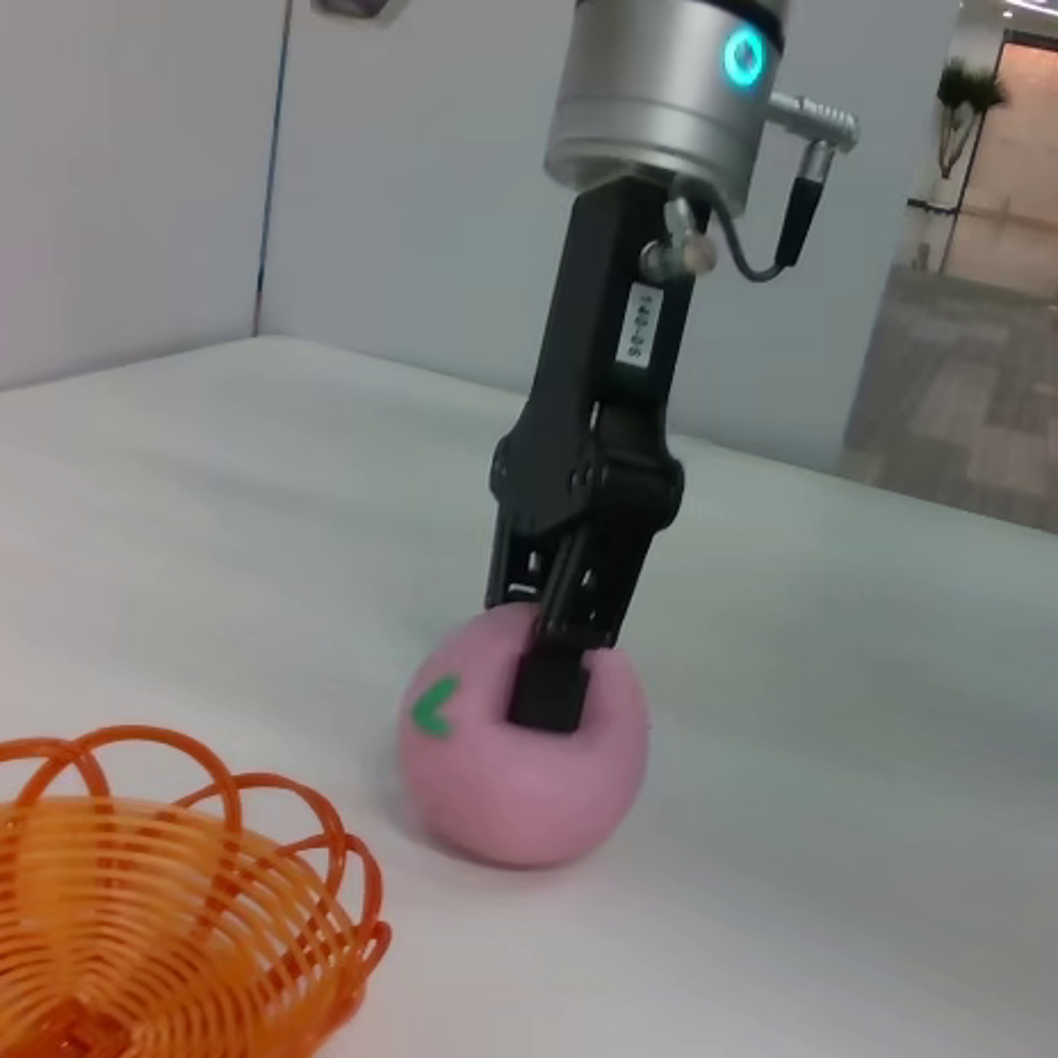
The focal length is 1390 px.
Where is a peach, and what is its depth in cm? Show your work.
Pixel: (523, 787)
Edge pixels: (411, 683), (635, 801)
Size in the image = √((635 - 411)² + (801 - 683)²) = 253 px
True size ≈ 6.9 cm
Distance from the camera = focal length · true size / size in the image = 1390 · 6.9 / 253 = 37.9 cm
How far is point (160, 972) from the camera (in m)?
0.298
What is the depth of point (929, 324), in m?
4.155
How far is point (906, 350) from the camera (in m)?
3.830
